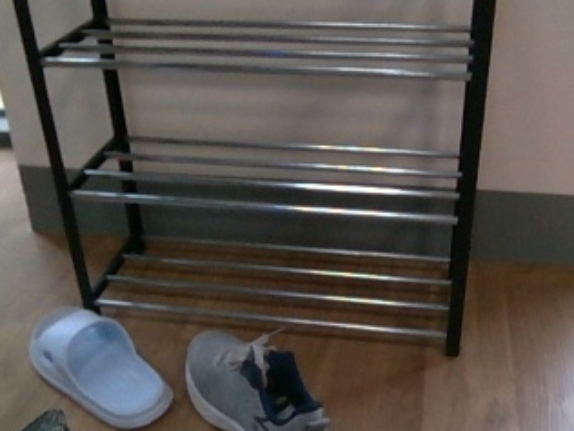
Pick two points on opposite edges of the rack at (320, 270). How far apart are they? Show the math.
True span ≈ 51.5 cm
Opposite edges: (33, 91), (485, 91)
Span in pixels = 485 − 33 = 452 px
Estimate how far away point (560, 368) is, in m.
0.922
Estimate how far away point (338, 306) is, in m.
1.050
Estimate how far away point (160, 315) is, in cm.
103.4
